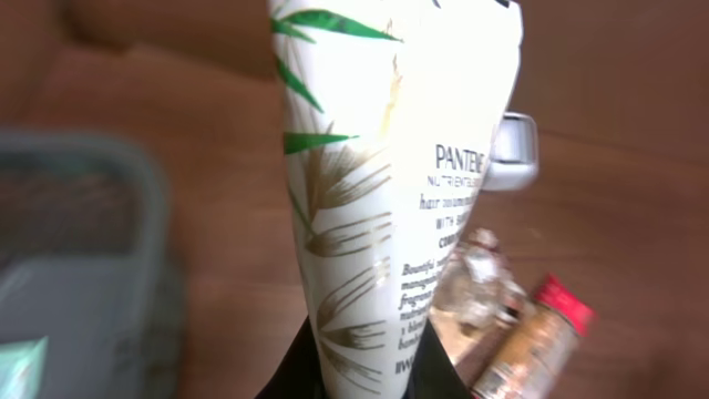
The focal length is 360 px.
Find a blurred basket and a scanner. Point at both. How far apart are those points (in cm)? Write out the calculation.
Blurred basket: pixel (76, 222), depth: about 50.0 cm
Scanner: pixel (512, 154), depth: about 63.2 cm
Offset in the image plane: about 67.6 cm
Depth offset = 63.2 - 50.0 = 13.2 cm
Straight-line distance = sqrt(offset in the image plane^2 + depth offset^2) = sqrt(67.6^2 + 13.2^2) = 68.9 cm
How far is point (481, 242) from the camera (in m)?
0.596
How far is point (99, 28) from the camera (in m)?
0.663
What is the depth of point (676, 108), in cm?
66.2
